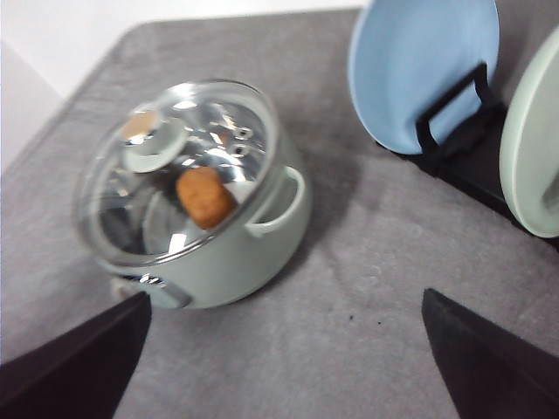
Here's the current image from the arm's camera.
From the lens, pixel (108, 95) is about 82.5cm away.
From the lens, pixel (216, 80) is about 46.2cm away.
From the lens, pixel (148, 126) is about 37.3cm away.
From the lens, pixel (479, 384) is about 8.8cm away.
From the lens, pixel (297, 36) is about 71.3cm away.
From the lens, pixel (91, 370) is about 8.2cm away.
